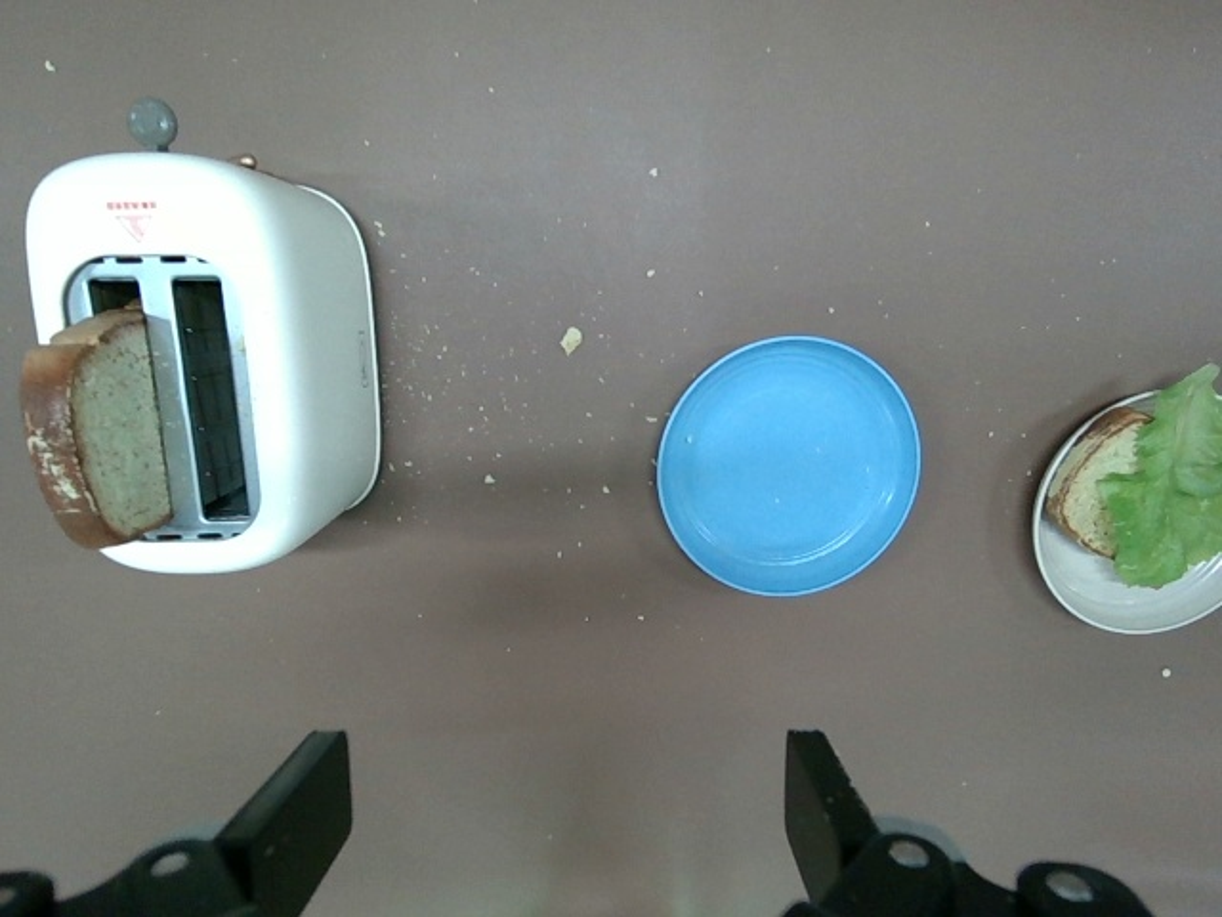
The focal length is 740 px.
To push the toaster off the nearer of the photo's left and right edges, which side of it do I poke, left or right?
=> right
Mirror this picture across its horizontal midline: is the toaster now right or left of centre?
=> left
